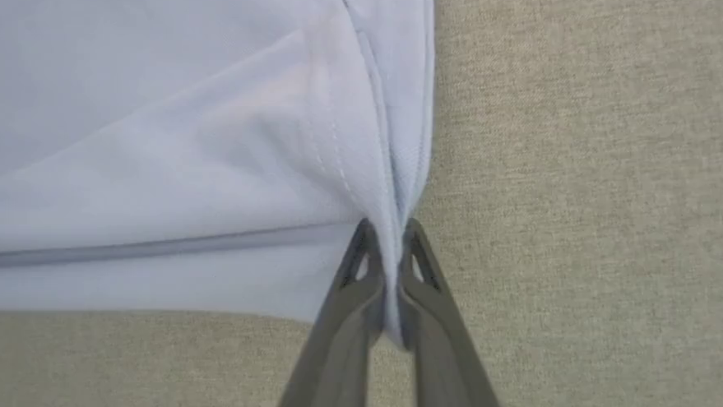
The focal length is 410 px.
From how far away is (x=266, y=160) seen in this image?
0.549 feet

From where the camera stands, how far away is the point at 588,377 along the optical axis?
0.153 metres

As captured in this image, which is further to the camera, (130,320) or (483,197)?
(130,320)

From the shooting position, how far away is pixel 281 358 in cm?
18.3

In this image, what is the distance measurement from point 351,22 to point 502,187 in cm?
8.8

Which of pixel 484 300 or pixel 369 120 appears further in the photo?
pixel 484 300

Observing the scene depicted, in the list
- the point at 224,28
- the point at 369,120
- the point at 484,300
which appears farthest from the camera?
the point at 224,28

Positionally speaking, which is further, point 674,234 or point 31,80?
point 31,80

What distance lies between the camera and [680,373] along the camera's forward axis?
14.6 centimetres

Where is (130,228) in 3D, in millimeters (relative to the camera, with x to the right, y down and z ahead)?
(-101, 11, 182)

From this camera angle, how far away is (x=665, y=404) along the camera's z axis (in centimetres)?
14.9

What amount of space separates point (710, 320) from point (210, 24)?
0.777 feet

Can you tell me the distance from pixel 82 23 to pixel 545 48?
220 mm

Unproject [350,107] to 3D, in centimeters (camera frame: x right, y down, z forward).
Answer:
(-0.3, -3.4, 14.2)

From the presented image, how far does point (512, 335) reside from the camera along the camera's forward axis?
0.517 feet

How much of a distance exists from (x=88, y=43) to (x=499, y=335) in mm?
235

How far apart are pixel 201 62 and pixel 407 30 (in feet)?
0.313

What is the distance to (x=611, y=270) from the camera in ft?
0.485

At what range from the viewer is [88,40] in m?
0.202

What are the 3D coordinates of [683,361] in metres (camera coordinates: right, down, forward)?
(0.120, 0.059, 0.146)

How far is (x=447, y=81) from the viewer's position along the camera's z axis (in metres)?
0.158

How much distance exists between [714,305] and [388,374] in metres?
0.123

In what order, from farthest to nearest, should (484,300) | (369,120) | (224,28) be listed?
1. (224,28)
2. (484,300)
3. (369,120)
